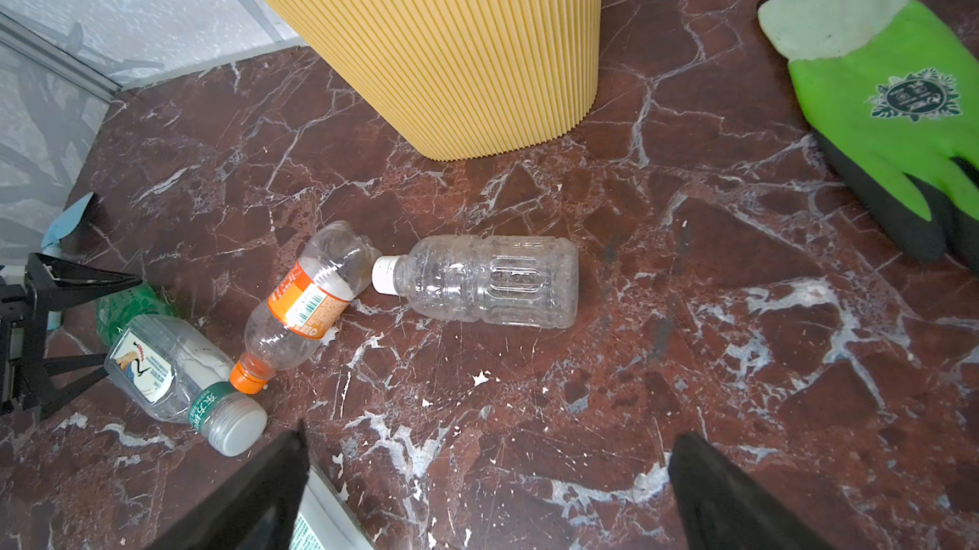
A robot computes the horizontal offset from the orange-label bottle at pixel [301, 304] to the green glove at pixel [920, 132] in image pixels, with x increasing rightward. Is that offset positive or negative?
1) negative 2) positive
2) positive
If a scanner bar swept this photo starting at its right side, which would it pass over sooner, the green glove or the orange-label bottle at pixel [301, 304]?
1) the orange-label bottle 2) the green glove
2) the green glove
